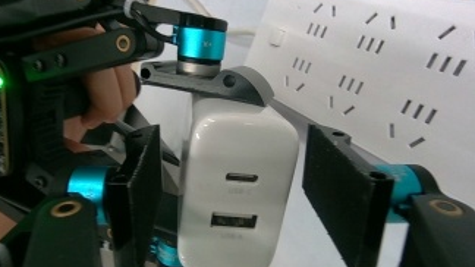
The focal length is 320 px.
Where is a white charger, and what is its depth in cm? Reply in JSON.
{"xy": [241, 148], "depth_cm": 6.5}
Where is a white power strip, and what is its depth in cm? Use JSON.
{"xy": [384, 62], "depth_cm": 17.7}
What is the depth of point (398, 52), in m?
0.172
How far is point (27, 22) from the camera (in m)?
0.098
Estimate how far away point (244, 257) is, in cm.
7.2
